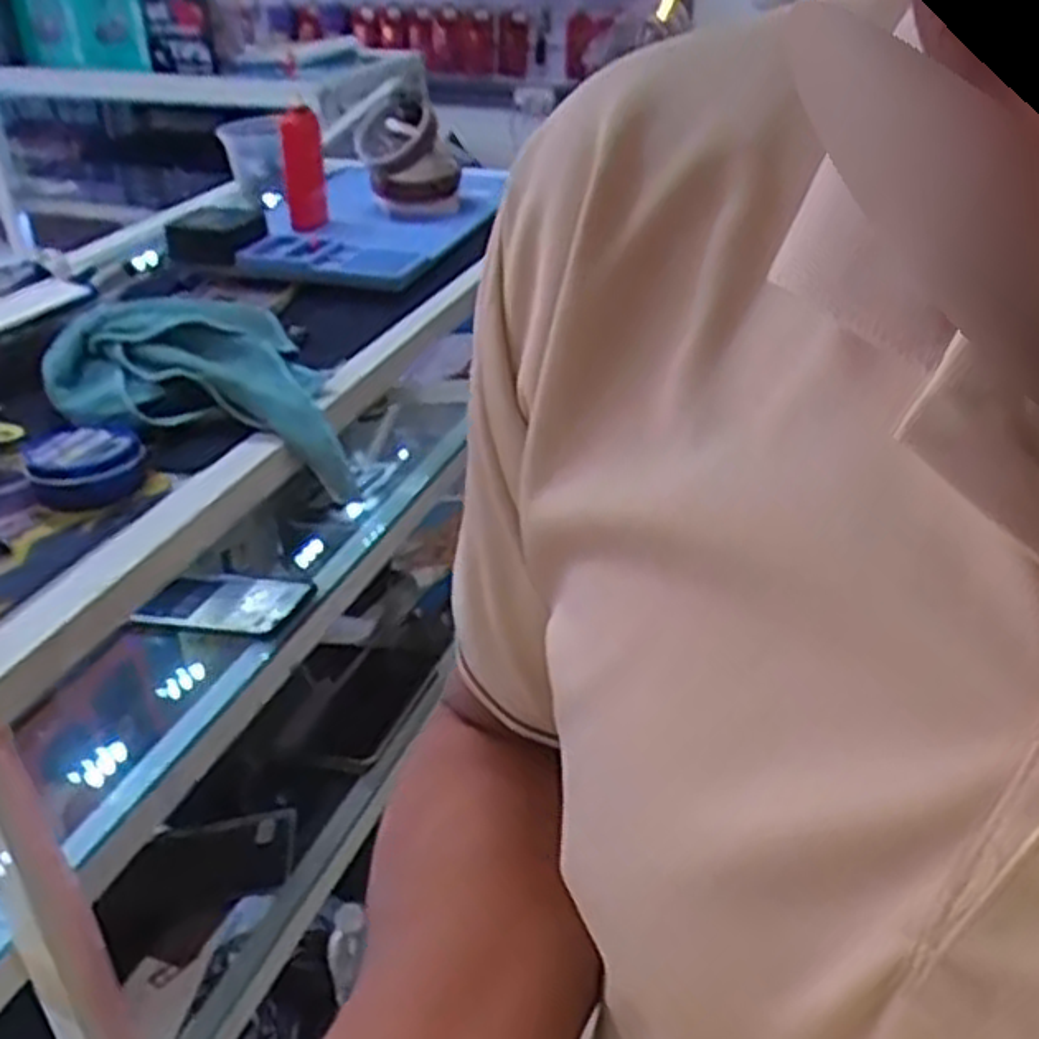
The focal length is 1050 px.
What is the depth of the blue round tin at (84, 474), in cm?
61.4
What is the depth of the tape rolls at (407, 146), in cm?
107.4
